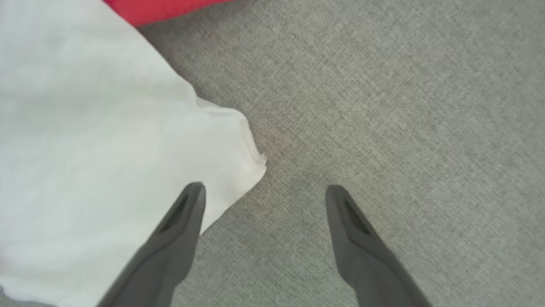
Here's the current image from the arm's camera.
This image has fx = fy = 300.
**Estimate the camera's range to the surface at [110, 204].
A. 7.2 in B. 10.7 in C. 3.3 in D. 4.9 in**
D.

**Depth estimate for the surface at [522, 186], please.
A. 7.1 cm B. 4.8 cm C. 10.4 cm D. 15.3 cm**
D.

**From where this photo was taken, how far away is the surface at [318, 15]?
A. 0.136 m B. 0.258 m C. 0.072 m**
A.

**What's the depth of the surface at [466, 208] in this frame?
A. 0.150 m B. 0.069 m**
A.

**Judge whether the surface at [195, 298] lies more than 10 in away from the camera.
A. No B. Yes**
A.

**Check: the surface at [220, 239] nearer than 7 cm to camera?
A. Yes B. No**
B.

